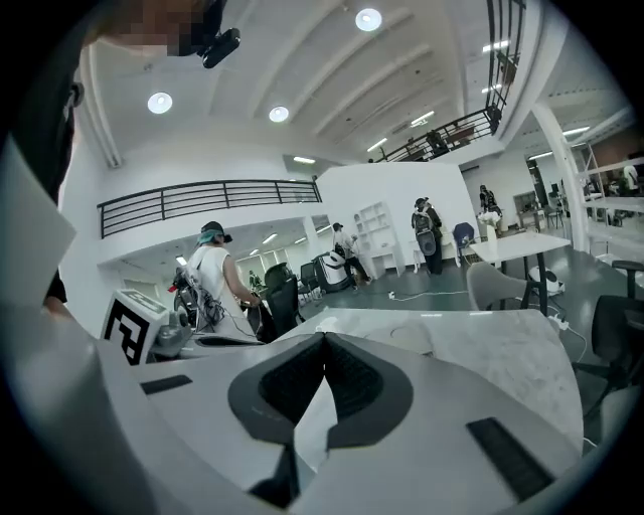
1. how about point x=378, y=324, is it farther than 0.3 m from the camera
Yes
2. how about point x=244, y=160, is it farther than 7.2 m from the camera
No
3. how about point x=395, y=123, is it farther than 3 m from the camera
Yes
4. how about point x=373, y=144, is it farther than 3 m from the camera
Yes
